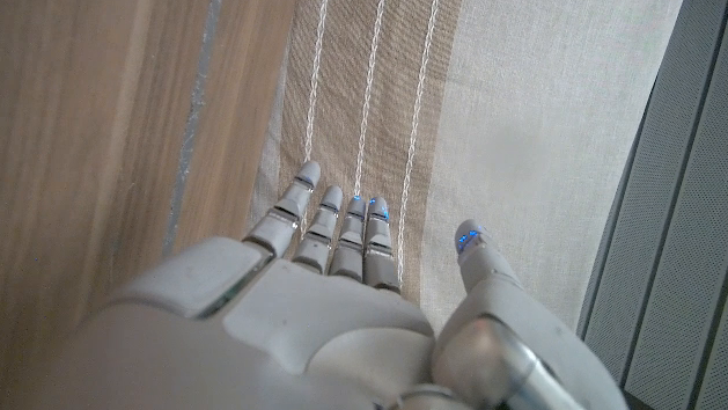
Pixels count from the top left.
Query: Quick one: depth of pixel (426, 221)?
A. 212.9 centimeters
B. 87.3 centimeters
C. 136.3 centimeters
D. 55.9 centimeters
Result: D. 55.9 centimeters
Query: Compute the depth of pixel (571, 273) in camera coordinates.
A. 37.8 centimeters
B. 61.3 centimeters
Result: B. 61.3 centimeters
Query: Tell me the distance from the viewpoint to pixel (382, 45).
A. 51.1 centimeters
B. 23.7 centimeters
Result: A. 51.1 centimeters
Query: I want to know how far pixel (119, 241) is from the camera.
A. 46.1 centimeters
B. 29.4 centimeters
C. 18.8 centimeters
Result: C. 18.8 centimeters
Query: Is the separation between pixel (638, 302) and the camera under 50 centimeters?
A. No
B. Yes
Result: A. No
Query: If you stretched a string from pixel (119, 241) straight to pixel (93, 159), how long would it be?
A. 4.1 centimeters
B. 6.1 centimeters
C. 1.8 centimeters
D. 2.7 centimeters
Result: B. 6.1 centimeters
